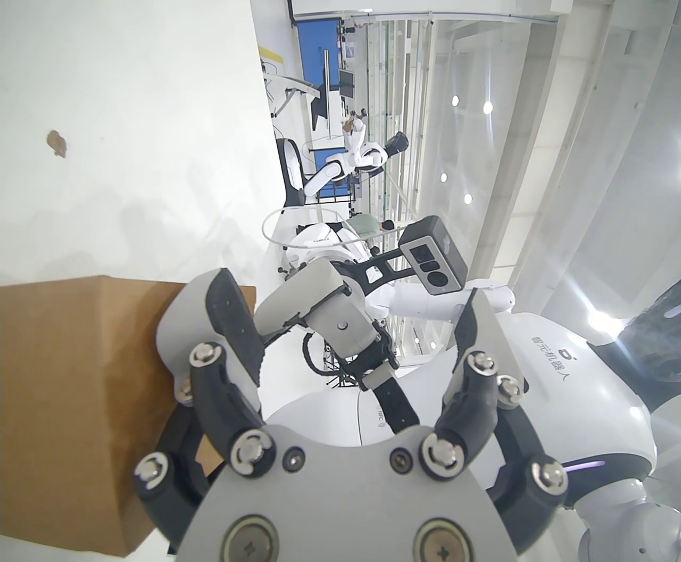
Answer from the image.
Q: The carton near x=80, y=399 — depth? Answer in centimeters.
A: Looks like 6.1 cm.
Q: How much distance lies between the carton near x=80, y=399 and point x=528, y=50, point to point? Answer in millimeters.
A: Around 6082 mm, point to point.
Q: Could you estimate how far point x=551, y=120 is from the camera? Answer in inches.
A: 148.6 in or so.
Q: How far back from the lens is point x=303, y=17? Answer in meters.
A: Roughly 3.870 m from the viewpoint.
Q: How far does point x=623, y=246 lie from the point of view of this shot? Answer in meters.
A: It's 3.414 m away.
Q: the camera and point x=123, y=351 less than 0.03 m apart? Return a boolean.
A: false
